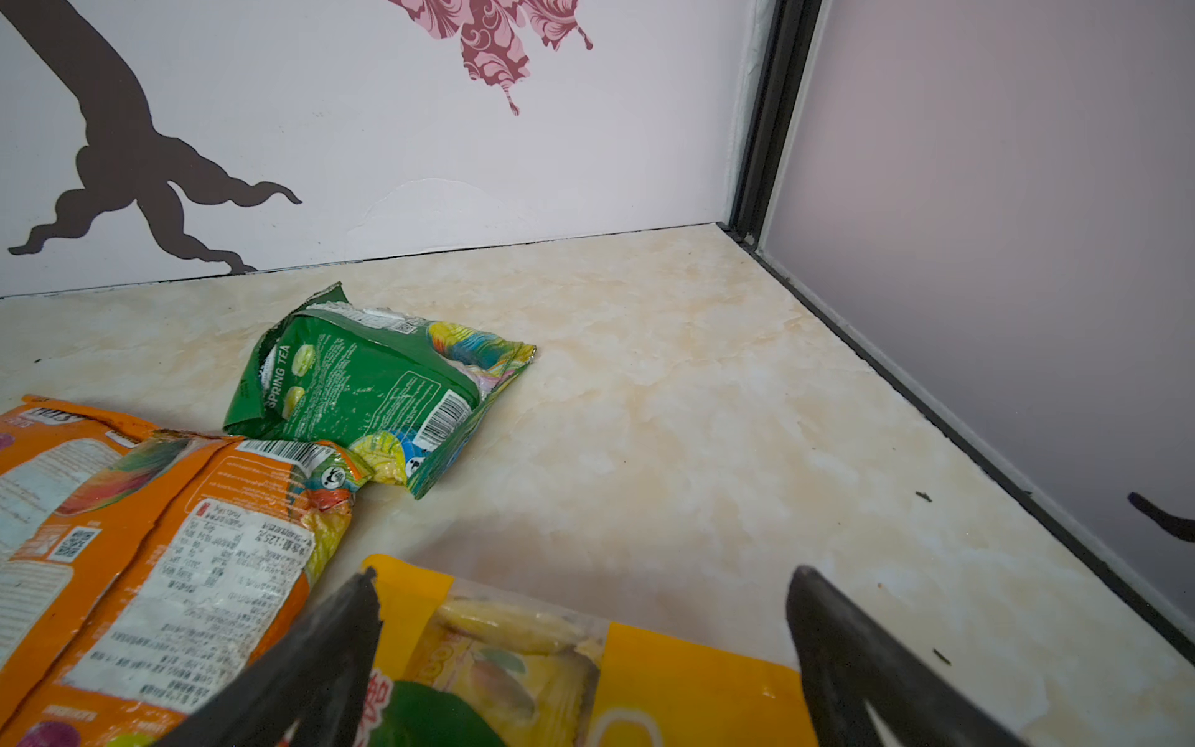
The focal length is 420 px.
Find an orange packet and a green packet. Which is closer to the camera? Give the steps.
Orange packet: at (209, 592), depth ≈ 15.3 cm
Green packet: at (383, 382), depth ≈ 22.1 cm
Compare the depths: 15.3 < 22.1
Closer: orange packet
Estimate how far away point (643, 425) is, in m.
0.253
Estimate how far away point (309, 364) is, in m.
0.228
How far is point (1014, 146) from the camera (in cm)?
25.1
